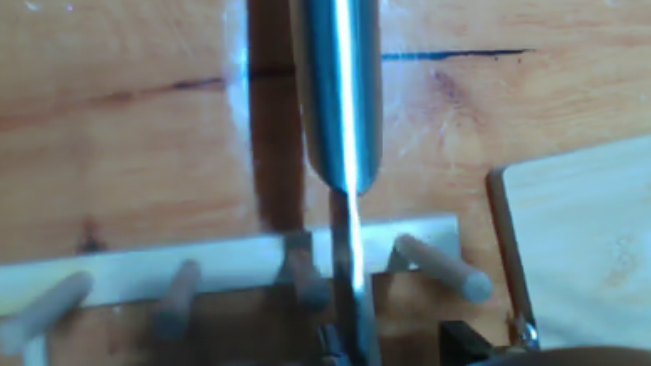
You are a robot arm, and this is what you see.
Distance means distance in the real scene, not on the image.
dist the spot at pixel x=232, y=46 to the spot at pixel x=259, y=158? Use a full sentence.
The direct distance between the spot at pixel x=232, y=46 and the spot at pixel x=259, y=158 works out to 48mm.

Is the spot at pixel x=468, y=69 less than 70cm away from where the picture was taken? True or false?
True

